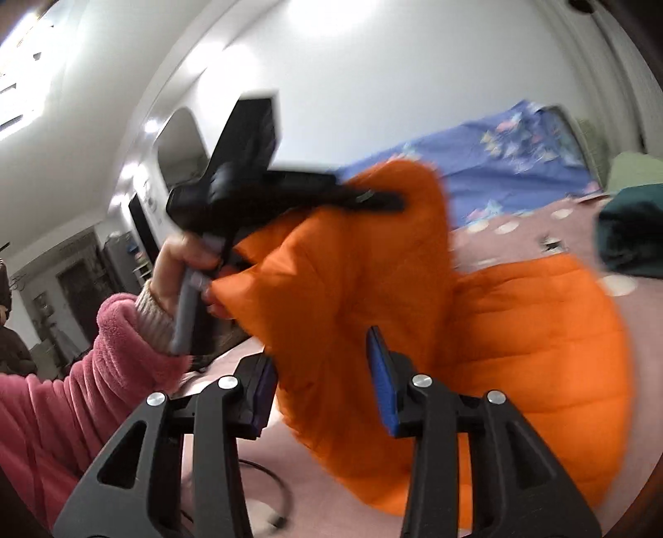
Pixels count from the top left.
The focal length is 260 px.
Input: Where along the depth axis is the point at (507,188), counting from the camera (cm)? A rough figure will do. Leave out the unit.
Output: 83
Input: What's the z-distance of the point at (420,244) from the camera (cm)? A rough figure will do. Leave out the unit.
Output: 17
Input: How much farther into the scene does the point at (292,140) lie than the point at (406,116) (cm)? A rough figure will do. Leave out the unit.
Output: 38
